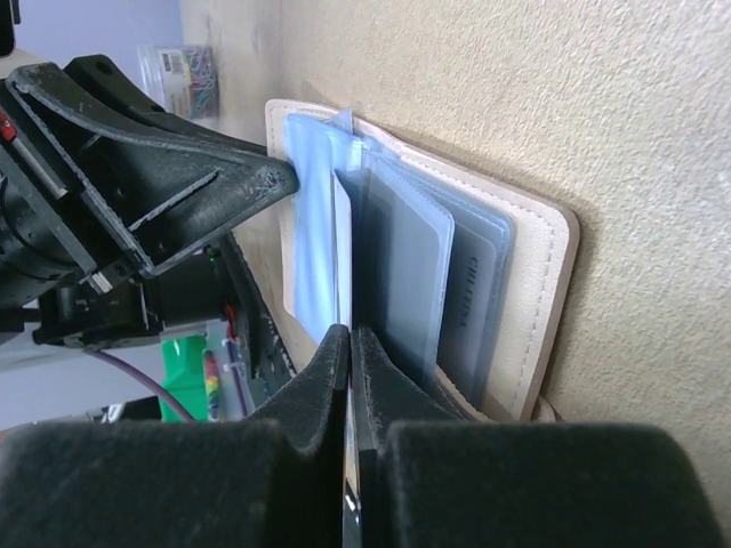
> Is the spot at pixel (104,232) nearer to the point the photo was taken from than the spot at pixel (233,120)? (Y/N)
Y
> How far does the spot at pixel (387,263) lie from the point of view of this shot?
0.141 meters
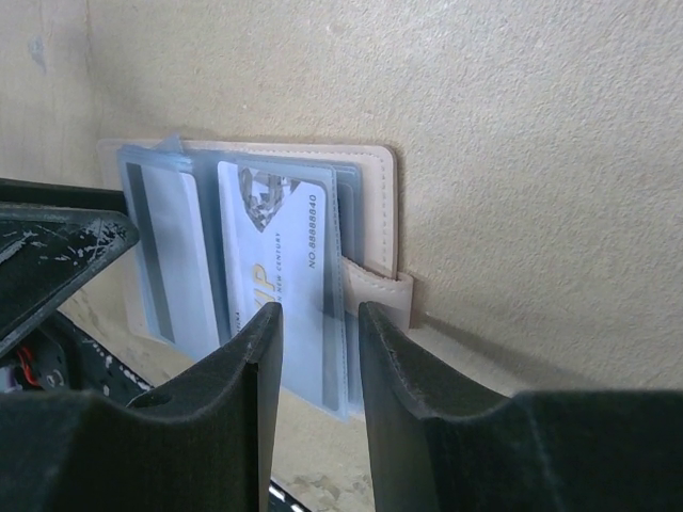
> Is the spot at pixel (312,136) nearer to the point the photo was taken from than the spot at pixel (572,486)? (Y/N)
N
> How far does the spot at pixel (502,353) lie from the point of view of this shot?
0.140 meters
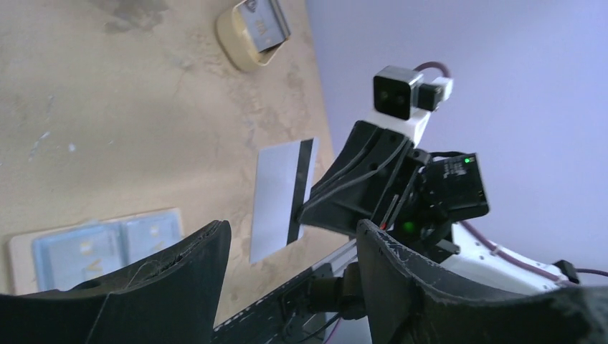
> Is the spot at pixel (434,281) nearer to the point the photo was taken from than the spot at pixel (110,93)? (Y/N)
Y
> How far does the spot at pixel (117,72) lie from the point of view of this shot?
0.336 meters
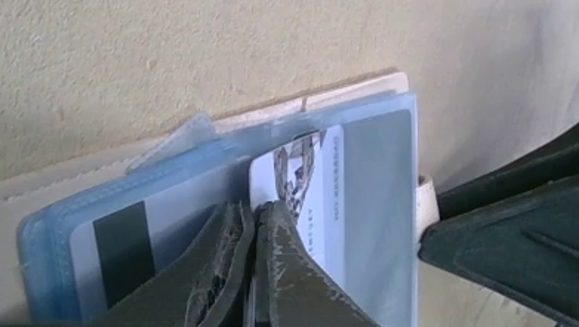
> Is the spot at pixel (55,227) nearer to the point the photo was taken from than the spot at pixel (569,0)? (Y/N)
Y
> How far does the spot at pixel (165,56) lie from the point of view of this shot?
0.141 meters
